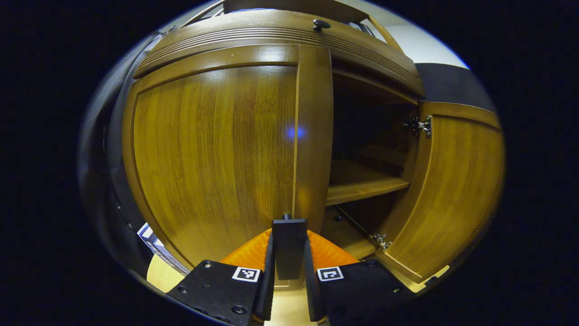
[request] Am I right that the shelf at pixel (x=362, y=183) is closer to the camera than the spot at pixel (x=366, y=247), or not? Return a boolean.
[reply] true
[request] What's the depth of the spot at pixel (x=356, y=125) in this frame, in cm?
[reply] about 42.8 centimetres
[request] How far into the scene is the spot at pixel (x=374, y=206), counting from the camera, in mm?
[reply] about 373 millimetres
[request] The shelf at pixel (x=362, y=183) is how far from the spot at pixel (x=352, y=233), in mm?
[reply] about 296 millimetres
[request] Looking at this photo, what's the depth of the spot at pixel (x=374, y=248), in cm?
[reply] about 32.8 centimetres
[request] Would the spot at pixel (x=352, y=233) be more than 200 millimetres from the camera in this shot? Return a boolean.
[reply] true
